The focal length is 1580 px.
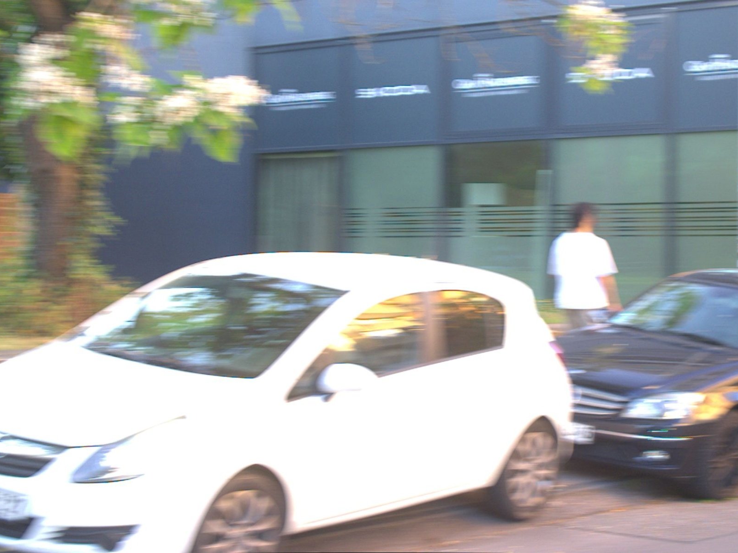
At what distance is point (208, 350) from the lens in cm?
844

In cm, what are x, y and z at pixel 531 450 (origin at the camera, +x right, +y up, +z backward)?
(93, -99, -908)

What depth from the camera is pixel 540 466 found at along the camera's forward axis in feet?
30.4

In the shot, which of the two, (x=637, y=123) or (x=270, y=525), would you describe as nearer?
(x=270, y=525)

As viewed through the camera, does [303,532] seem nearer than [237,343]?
Yes

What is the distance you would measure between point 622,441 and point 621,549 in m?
1.64

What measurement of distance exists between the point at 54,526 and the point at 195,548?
2.05 ft

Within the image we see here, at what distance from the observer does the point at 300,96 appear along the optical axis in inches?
927

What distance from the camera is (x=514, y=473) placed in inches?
355

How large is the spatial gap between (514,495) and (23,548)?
3082 mm

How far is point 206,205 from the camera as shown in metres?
24.9

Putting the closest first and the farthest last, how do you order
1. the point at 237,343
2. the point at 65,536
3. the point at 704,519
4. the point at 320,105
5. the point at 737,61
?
the point at 65,536
the point at 237,343
the point at 704,519
the point at 737,61
the point at 320,105

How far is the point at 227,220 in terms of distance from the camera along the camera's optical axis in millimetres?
24621

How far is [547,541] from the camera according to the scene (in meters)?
8.97

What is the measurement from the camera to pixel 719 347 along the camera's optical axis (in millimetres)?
11129

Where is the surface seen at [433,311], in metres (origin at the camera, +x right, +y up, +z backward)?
(0.35, -0.19, -8.51)

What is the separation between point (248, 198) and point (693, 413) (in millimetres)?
14748

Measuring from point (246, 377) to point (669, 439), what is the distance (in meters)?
3.57

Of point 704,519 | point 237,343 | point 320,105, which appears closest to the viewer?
point 237,343

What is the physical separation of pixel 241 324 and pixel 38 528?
2.43 m

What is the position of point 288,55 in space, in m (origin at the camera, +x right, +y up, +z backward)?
(-1.20, 3.30, -23.68)

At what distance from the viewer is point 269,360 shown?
773 cm
